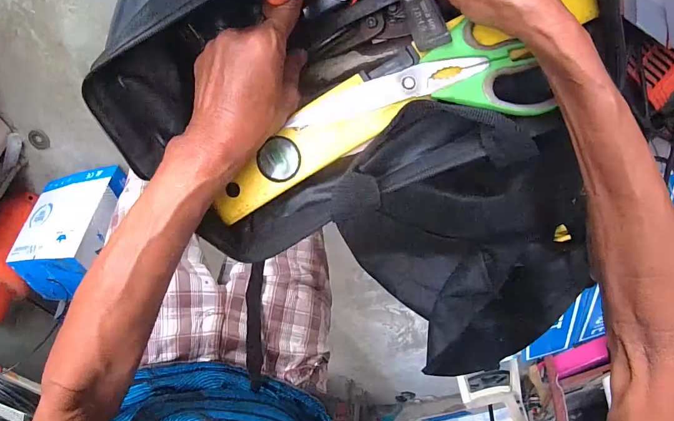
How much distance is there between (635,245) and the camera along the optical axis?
0.189m

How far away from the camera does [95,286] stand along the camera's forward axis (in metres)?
0.231

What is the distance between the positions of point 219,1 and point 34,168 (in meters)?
1.299

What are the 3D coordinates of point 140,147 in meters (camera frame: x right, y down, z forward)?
(-0.155, -0.052, 0.273)

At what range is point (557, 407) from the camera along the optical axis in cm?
126.5

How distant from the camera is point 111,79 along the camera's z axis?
0.796ft

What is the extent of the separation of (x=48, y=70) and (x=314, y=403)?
3.692 ft

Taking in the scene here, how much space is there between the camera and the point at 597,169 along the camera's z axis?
20.6 centimetres

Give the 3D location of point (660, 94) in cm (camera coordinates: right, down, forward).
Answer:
(40.0, -15.0, 33.0)

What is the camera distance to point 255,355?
16.41 inches

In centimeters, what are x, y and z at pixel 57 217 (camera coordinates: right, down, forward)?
(-87.5, 0.8, 97.6)

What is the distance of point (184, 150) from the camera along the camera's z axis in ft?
0.835

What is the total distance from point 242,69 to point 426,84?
131 millimetres

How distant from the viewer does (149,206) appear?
246 millimetres

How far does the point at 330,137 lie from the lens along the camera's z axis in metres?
0.297
